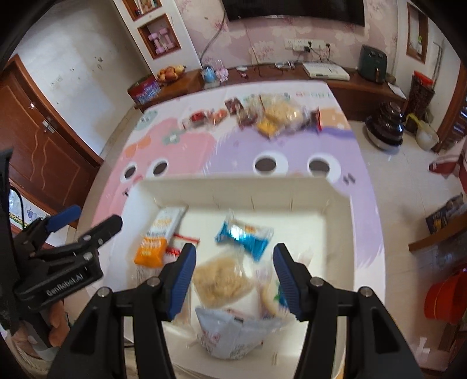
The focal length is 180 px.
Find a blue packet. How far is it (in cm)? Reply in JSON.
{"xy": [245, 236], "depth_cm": 24.7}
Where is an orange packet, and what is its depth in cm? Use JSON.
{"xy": [149, 251], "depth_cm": 23.0}
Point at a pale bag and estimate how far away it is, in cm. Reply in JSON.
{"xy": [233, 332], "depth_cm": 15.1}
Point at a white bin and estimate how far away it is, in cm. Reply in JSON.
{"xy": [233, 184], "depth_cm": 23.4}
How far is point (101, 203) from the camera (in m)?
0.410
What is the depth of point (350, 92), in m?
0.924
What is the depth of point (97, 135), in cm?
167.8
